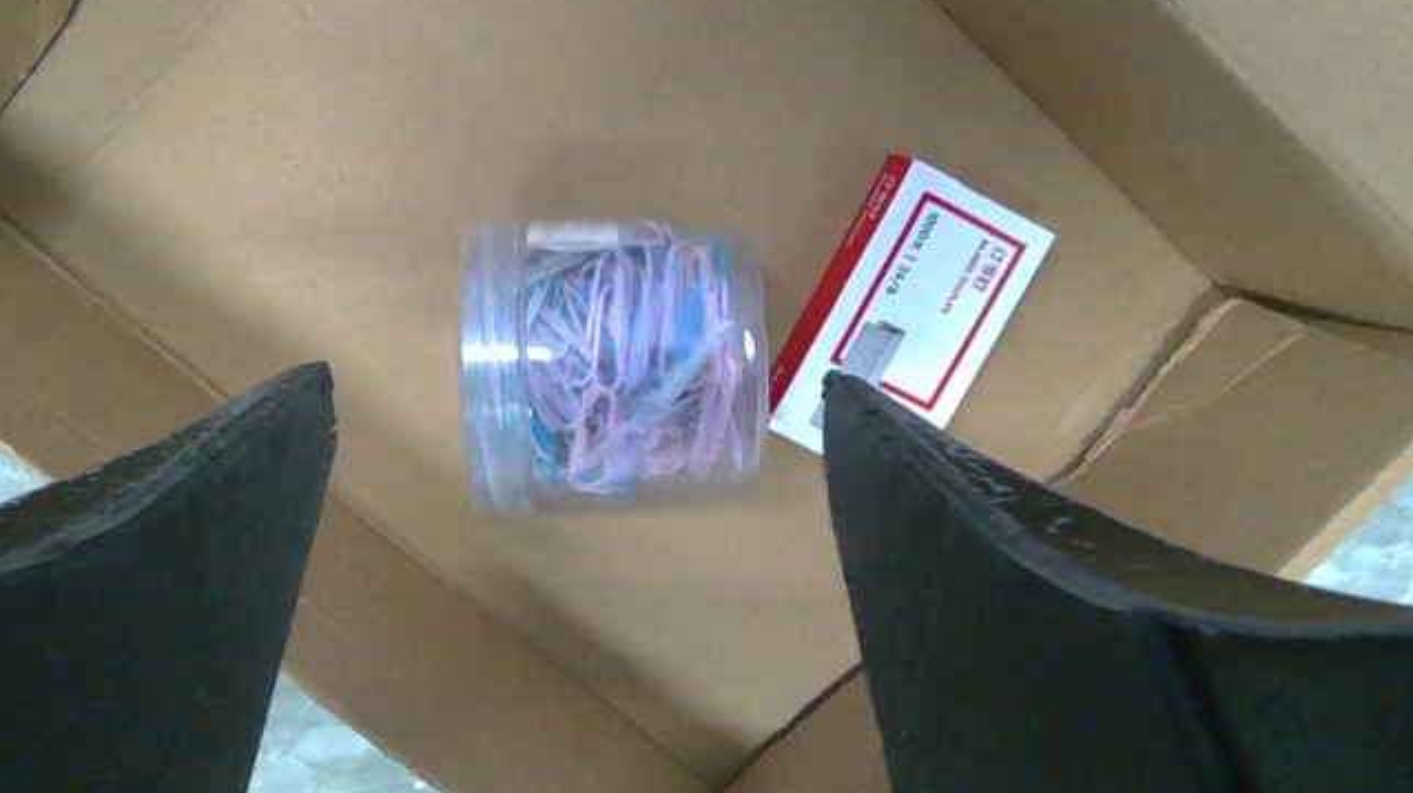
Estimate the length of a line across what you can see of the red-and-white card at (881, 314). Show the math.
Actual size ~ 4.1 cm
Endpoints: (822, 280), (980, 370)
Size in the image = sqrt((980 - 822)**2 + (370 - 280)**2) = 182 px
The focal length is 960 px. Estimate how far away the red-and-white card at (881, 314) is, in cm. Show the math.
Depth = focal length * actual size / size in the image = 960 * 4.1 / 182 = 21.6 cm
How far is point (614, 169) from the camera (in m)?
0.220
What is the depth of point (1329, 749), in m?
0.048
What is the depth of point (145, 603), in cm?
8.9
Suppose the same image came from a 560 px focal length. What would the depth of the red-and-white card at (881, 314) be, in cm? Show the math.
Depth = focal length * actual size / size in the image = 560 * 4.1 / 182 = 12.6 cm
